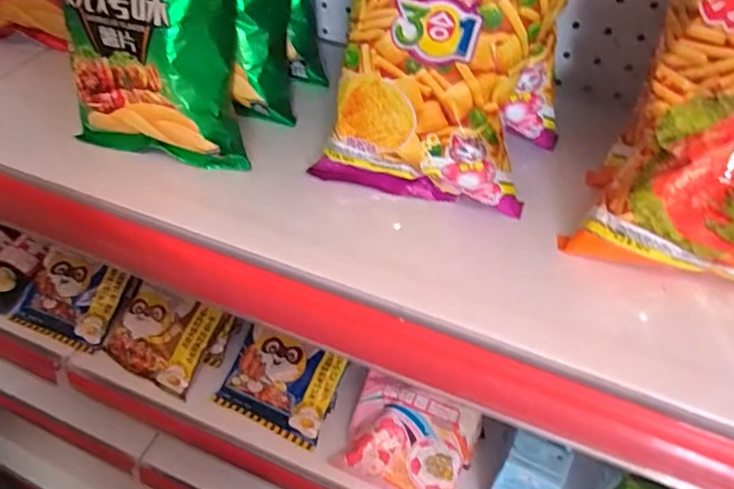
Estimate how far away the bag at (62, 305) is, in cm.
70.9
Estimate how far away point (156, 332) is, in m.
0.649
